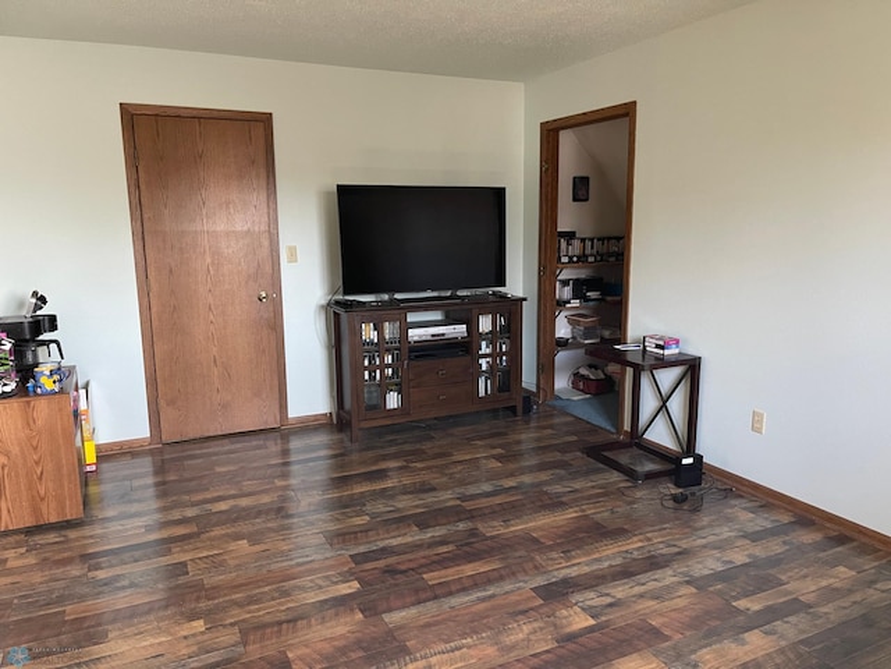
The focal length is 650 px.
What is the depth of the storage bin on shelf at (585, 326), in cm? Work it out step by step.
Edge pixels: (566, 320), (598, 320)
True size ≈ 25.7 cm
Size in the image = 598 - 566 = 32 px
Depth = focal length × true size / size in the image = 650 × 25.7 / 32 = 522.0 cm
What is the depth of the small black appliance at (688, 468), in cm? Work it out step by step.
Edge pixels: (688, 454), (688, 488)
True size ≈ 17.3 cm
Size in the image = 488 - 454 = 34 px
Depth = focal length × true size / size in the image = 650 × 17.3 / 34 = 330.7 cm
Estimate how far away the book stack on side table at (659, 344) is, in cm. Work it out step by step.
Edge pixels: (642, 343), (680, 346)
True size ≈ 21.0 cm
Size in the image = √((680 - 642)² + (346 - 343)²) = 38 px
Depth = focal length × true size / size in the image = 650 × 21.0 / 38 = 359.2 cm
